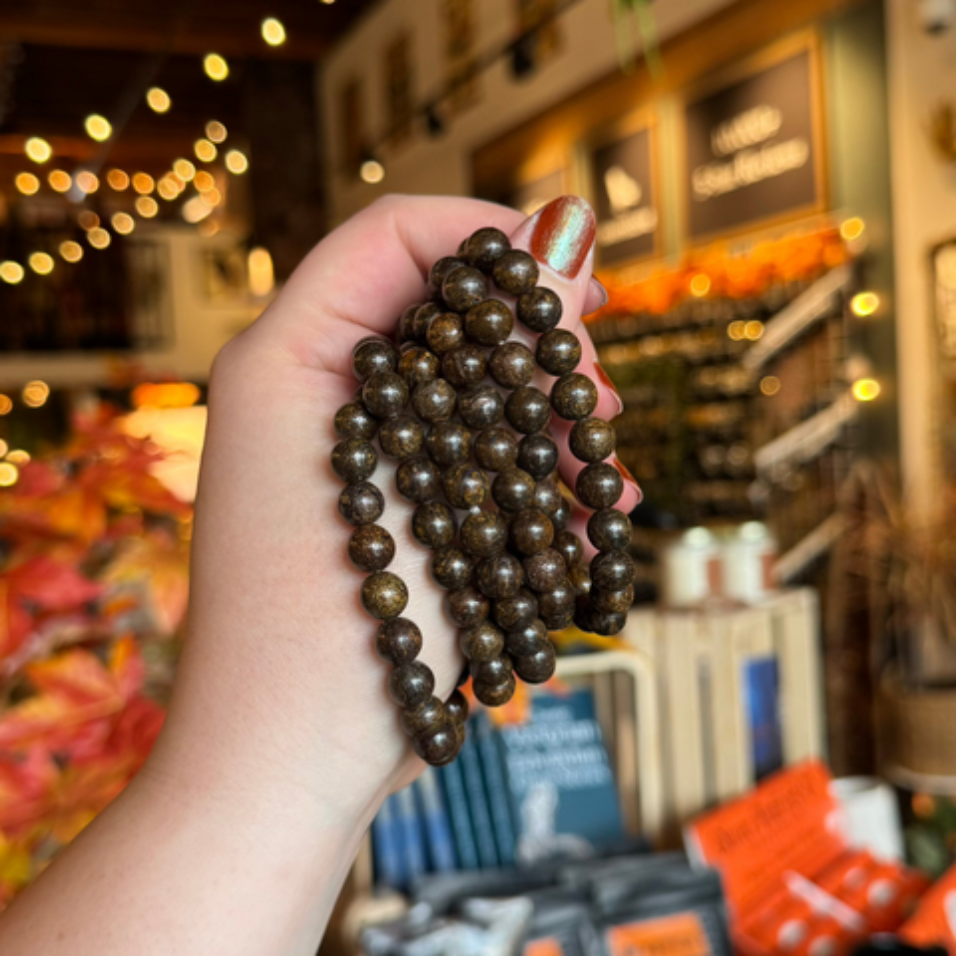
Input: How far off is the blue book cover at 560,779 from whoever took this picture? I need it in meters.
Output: About 1.72 m.
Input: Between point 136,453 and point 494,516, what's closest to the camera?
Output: Looks like point 494,516.
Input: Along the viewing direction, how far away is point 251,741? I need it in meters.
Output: About 1.05 m from the camera.
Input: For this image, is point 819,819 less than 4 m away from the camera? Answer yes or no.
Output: Yes.
